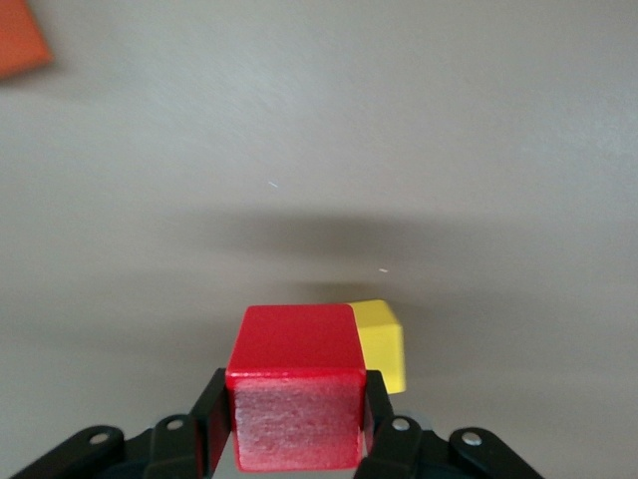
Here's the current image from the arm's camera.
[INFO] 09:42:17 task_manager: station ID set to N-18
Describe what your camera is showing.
Black gripper fingers hold a red block above a plain grey surface, with a yellow block just behind it and part of an orange object in the top left corner.
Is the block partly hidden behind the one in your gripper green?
No, it's yellow.
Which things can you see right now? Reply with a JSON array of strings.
["red block", "yellow block", "orange object", "black gripper fingers", "grey surface"]
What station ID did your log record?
The log recorded station ID N-18.
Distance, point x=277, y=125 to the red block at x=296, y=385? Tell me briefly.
Roughly 18.0 centimetres.
